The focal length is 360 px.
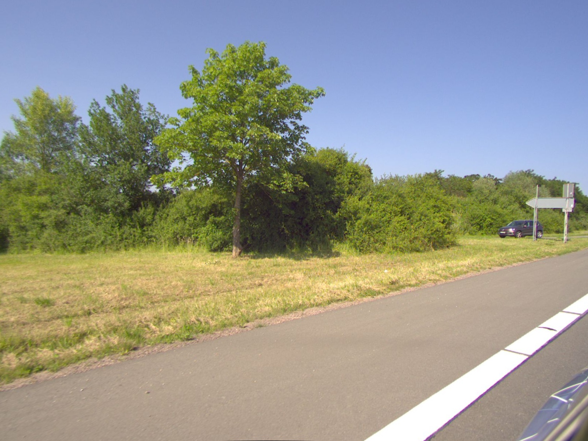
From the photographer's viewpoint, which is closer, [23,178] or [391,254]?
[391,254]

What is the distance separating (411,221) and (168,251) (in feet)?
42.7

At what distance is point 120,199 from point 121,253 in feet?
10.1

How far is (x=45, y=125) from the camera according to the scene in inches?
1089

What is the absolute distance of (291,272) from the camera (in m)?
10.9

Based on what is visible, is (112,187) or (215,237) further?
(112,187)

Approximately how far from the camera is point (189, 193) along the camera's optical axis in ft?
67.6

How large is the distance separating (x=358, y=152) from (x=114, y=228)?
15012mm

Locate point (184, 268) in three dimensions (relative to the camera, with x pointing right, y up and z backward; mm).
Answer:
(-3875, -1627, -12690)

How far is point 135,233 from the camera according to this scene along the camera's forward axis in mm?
20750

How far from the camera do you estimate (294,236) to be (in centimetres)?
1875

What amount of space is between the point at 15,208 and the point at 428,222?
25.9 metres

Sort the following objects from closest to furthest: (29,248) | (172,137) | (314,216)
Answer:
(172,137) → (314,216) → (29,248)

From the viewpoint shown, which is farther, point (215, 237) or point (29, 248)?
point (29, 248)

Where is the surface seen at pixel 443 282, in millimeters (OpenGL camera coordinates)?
(3521, -1413, -8935)

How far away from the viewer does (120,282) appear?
31.7 ft

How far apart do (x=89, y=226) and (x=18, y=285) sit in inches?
522

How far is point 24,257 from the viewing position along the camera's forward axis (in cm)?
1975

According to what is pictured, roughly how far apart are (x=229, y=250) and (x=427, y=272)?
11.6 metres

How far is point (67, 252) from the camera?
20.5 m

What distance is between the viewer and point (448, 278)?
954cm

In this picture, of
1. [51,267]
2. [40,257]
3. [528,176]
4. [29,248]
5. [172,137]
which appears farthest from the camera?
[528,176]

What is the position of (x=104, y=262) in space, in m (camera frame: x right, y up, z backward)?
(-8.92, -1.89, -16.67)
